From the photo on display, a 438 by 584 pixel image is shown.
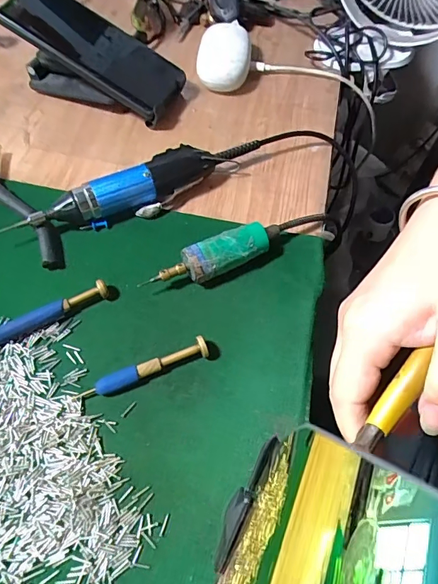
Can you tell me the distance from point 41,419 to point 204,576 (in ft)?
0.45

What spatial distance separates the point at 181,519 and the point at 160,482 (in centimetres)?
2.5

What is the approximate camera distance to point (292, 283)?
33.2cm

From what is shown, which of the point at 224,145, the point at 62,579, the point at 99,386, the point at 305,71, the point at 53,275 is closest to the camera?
the point at 62,579

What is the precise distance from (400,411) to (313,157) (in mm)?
292

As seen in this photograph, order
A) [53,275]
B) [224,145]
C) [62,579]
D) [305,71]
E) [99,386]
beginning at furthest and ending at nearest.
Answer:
[305,71]
[224,145]
[53,275]
[99,386]
[62,579]

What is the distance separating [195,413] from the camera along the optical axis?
0.921 feet

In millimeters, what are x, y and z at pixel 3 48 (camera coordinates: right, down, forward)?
(-252, -284, 497)

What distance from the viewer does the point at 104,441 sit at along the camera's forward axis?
269 millimetres

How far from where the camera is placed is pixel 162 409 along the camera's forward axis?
0.926 ft

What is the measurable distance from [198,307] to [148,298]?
0.04 m

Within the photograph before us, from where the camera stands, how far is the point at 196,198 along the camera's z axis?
37.9cm

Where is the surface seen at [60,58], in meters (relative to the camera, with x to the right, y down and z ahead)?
(-0.149, -0.219, 0.399)

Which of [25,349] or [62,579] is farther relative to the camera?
[25,349]

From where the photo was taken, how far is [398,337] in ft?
0.60

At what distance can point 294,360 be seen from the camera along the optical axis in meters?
0.30

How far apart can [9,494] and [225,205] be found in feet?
0.88

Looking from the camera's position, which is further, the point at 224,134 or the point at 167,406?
the point at 224,134

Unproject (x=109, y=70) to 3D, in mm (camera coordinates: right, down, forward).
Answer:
(-105, -212, 407)

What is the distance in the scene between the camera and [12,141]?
41.5 cm

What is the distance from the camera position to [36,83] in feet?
1.47

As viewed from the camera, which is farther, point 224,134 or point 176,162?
point 224,134

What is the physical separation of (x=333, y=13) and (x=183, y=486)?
0.54m
